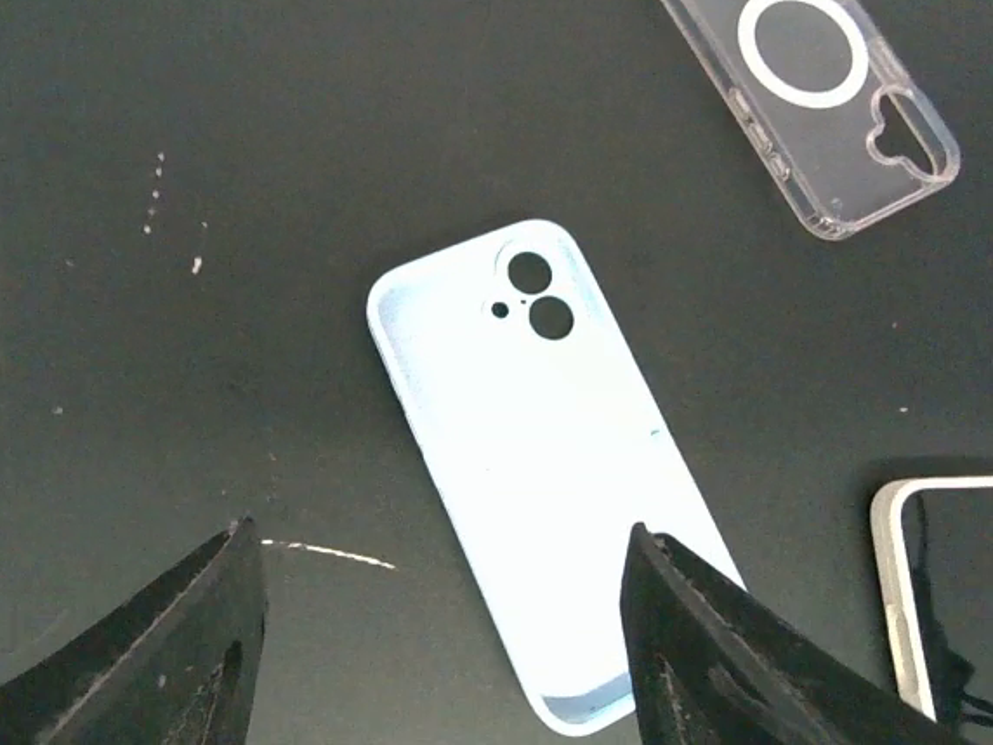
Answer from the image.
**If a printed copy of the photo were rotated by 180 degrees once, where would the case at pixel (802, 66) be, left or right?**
left

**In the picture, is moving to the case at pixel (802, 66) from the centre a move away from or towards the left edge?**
away from

